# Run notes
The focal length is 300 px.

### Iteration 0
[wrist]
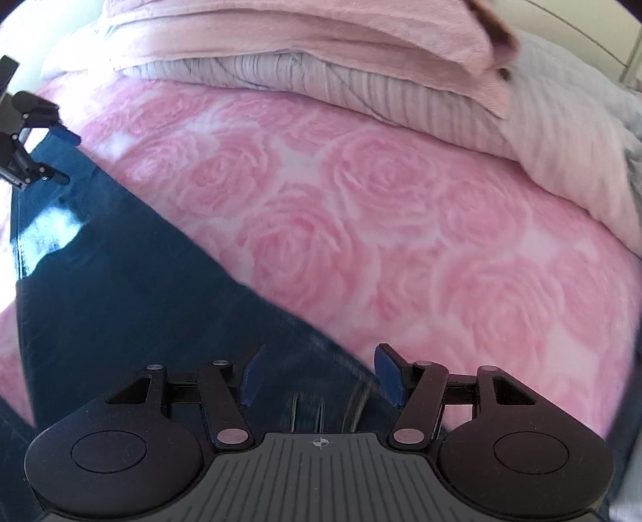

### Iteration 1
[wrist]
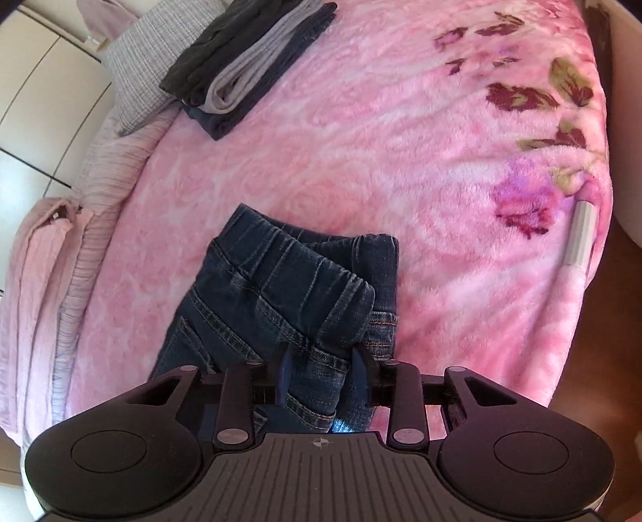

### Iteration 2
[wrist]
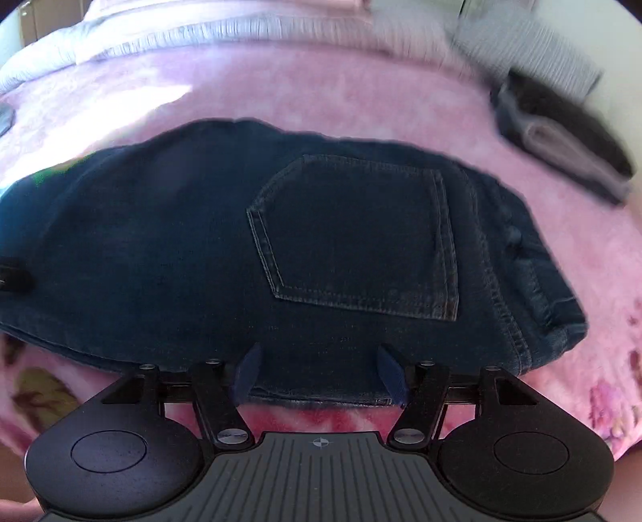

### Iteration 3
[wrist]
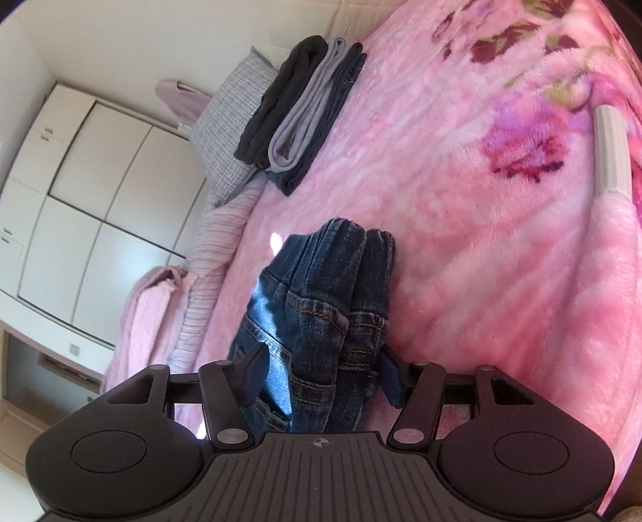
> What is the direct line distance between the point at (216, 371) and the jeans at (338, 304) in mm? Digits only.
61
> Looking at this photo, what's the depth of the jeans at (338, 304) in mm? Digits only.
129
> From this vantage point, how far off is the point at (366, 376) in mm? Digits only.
130
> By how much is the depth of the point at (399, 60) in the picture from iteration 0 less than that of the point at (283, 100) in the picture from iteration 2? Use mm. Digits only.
95
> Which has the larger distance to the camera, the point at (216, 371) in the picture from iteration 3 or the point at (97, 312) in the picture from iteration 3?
point at (97, 312) in the picture from iteration 3
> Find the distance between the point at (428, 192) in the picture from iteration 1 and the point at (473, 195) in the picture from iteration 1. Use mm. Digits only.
36
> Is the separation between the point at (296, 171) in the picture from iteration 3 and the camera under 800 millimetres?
yes
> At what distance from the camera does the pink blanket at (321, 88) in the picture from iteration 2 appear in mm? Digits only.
412
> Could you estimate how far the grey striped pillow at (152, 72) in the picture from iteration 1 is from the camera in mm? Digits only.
525
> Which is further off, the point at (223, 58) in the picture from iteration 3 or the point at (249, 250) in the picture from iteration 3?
point at (223, 58) in the picture from iteration 3
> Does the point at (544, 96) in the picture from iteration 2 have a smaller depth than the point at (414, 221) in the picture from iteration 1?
no
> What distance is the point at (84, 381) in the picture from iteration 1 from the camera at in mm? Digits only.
525
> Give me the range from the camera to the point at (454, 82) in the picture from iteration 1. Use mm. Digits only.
226
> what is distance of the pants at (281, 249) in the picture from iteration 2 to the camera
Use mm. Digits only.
157
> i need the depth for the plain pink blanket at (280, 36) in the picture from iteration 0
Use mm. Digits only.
304
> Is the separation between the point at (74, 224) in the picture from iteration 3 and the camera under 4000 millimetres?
yes
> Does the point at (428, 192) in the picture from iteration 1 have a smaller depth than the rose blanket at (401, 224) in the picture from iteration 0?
yes
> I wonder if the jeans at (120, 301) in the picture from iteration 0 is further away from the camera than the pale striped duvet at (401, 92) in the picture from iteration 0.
no
